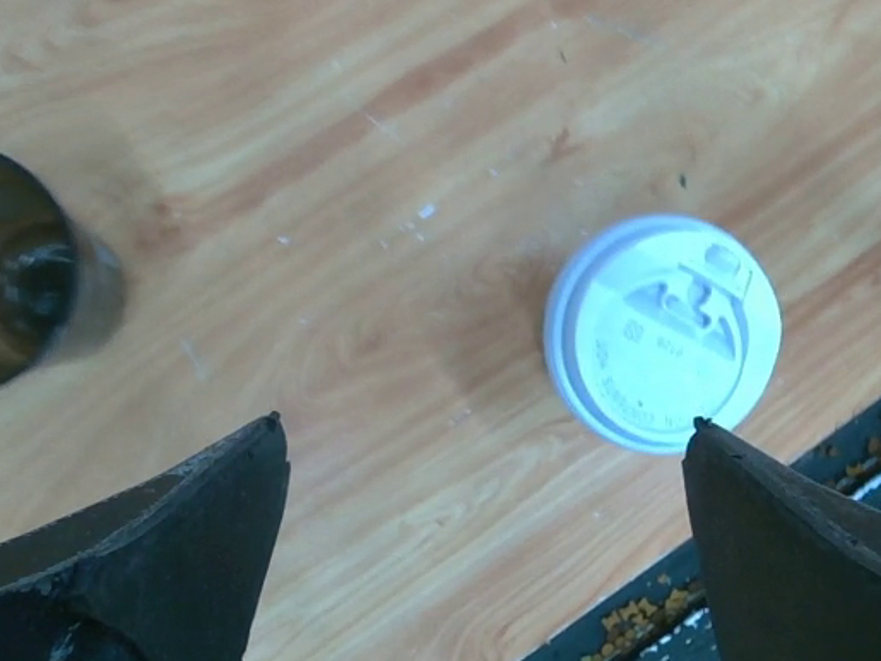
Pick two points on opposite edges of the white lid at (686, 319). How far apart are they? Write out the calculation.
Physical size ≈ 8.6 cm
Edges: (556, 385), (767, 279)
Size in pixels = √((767 - 556)² + (385 - 279)²) = 236 px
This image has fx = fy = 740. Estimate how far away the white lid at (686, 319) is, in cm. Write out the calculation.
Depth = focal length · physical size / size in pixels = 740 · 8.6 / 236 = 27.0 cm
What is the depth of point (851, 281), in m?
0.39
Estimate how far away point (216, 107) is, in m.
0.35
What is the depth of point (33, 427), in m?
0.34
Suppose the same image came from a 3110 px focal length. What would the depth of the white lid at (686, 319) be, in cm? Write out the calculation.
Depth = focal length · physical size / size in pixels = 3110 · 8.6 / 236 = 113.3 cm
